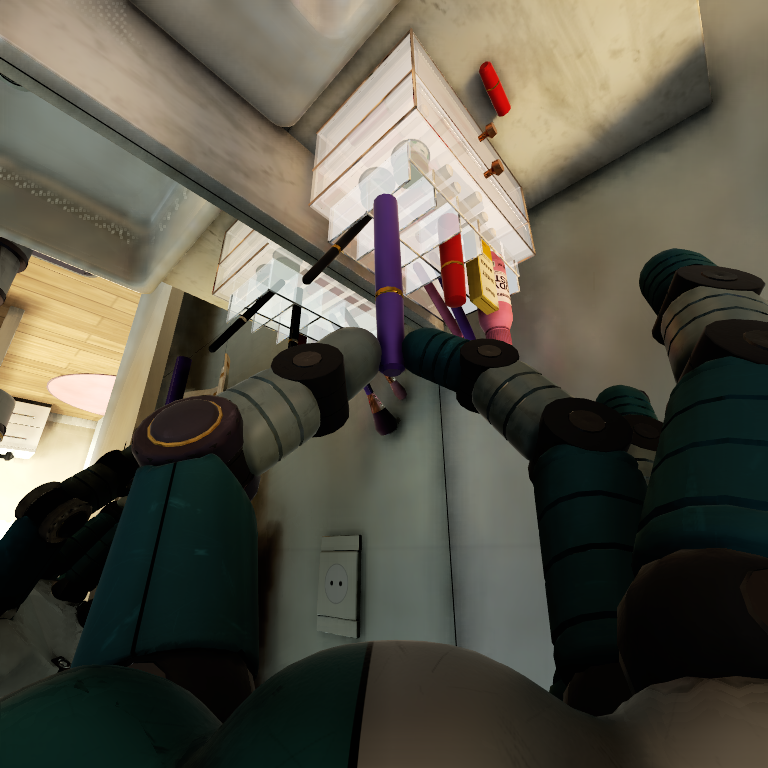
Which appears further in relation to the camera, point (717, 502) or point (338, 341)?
point (338, 341)

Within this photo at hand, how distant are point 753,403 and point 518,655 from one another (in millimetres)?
393

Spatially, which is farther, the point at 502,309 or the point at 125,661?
the point at 502,309

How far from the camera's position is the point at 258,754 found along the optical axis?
32mm

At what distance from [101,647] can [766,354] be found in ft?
0.519

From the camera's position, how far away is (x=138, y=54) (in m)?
0.308

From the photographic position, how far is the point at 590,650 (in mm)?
79

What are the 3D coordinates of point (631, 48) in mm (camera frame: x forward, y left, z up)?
(352, -225, 306)

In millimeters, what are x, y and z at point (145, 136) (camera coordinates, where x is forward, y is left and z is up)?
(296, 182, 189)

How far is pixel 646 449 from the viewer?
17.1cm

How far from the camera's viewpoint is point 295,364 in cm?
16.3

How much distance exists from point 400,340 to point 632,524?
0.127 metres

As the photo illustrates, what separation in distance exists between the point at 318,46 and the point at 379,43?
0.055m

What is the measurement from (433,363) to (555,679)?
4.78 inches

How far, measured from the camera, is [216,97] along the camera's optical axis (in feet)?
1.171

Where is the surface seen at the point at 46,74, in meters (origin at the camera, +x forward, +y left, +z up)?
(0.258, 0.225, 0.206)

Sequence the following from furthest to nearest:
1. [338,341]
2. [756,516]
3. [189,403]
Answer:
1. [338,341]
2. [189,403]
3. [756,516]

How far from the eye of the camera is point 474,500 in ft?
1.471

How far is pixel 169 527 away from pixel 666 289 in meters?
0.188

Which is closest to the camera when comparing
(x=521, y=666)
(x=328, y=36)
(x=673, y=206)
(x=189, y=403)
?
(x=189, y=403)

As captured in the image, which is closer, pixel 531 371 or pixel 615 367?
pixel 531 371

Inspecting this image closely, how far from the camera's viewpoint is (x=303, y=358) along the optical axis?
0.167m

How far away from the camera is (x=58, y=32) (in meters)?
0.266
